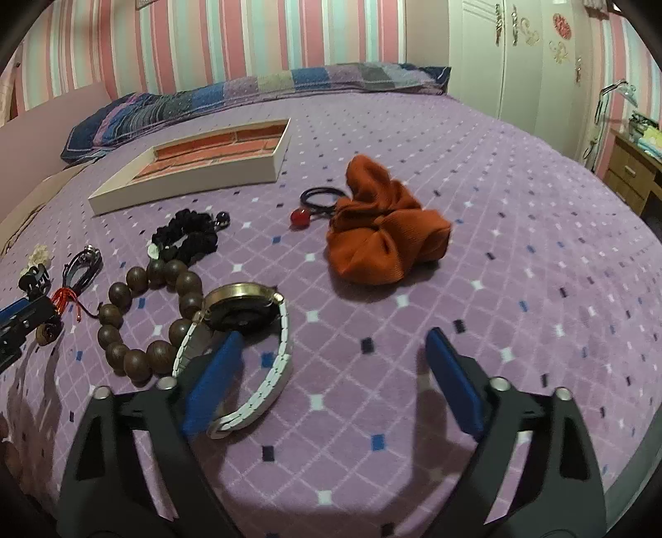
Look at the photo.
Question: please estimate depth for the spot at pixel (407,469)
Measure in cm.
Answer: About 8.8 cm

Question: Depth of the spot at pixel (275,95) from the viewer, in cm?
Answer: About 95.8 cm

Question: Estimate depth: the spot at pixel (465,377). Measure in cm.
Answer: About 7.2 cm

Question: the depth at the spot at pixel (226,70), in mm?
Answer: About 1287 mm

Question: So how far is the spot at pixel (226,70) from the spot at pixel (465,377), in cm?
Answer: About 198.7 cm

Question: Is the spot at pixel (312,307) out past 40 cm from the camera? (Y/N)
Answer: N

